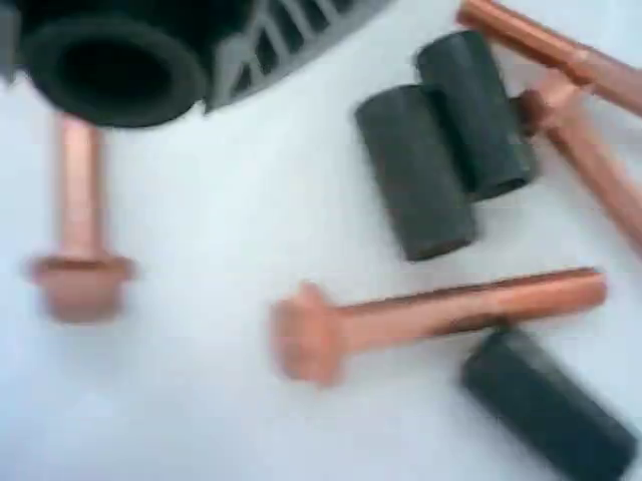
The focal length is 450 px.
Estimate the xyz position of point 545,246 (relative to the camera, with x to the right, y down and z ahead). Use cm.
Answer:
(10.3, 0.2, 21.8)

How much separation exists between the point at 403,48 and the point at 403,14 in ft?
0.046

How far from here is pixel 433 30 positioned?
202 millimetres

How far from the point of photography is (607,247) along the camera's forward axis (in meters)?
0.218

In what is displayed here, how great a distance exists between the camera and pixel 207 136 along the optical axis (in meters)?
0.212

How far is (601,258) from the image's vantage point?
21.8cm

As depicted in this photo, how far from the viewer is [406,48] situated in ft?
0.667

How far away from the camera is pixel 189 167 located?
214 millimetres

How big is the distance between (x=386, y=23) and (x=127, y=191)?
14.2 cm

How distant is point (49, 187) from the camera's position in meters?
0.214

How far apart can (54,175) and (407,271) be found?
0.173 meters

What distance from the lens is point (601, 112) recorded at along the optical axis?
0.670 ft

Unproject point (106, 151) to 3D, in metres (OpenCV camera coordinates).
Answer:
(-0.104, -0.041, 0.211)
